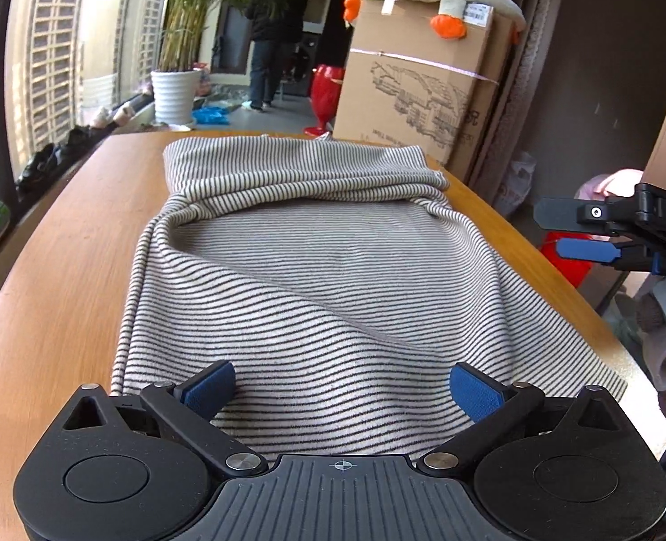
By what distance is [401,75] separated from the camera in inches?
32.77

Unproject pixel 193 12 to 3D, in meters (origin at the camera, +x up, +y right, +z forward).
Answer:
(1.533, -0.829, 1.421)

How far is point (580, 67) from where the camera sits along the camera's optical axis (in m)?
1.34

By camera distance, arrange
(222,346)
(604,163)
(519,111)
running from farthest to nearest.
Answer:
1. (604,163)
2. (519,111)
3. (222,346)

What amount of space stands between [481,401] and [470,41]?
2.788ft

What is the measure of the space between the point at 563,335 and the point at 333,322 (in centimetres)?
18.1

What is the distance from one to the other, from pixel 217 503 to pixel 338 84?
2.22 metres

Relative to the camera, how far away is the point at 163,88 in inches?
62.78

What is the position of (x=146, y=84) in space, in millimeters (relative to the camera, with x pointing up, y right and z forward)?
(1313, -1303, 1819)

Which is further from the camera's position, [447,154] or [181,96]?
[181,96]

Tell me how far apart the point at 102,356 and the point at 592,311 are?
0.42 meters

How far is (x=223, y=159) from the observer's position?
11.56 inches

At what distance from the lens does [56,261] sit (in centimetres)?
18.9

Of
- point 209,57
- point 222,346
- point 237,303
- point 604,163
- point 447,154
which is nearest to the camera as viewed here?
point 222,346

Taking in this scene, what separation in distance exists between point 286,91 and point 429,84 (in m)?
3.18

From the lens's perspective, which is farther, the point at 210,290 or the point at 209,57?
the point at 209,57

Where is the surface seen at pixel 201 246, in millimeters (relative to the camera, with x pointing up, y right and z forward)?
(17, -94, 228)

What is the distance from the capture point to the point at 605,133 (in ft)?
5.44

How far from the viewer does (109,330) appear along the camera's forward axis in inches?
6.33

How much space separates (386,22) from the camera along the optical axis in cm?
80.1

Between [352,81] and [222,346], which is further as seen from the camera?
[352,81]

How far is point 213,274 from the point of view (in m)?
0.19

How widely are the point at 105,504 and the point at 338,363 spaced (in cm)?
13.3
